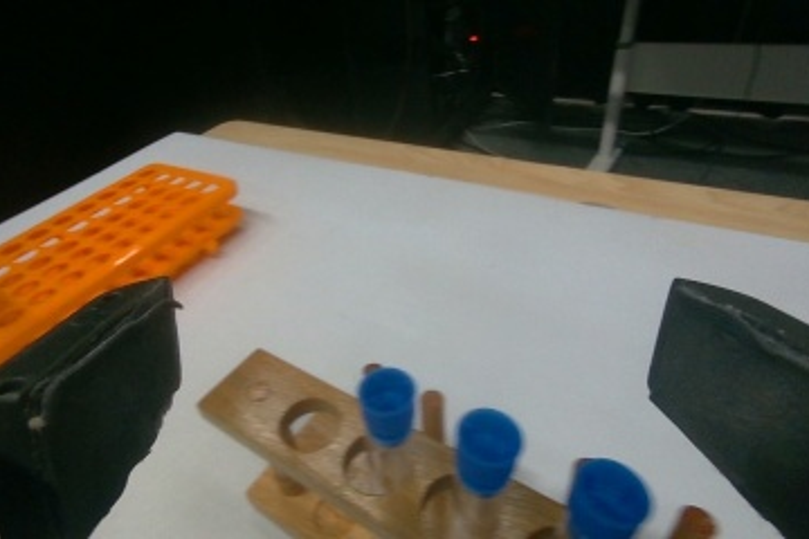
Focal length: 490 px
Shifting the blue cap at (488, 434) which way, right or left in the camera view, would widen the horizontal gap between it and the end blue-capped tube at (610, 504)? Left.
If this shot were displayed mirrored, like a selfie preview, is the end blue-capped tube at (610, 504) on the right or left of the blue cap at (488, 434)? Left.
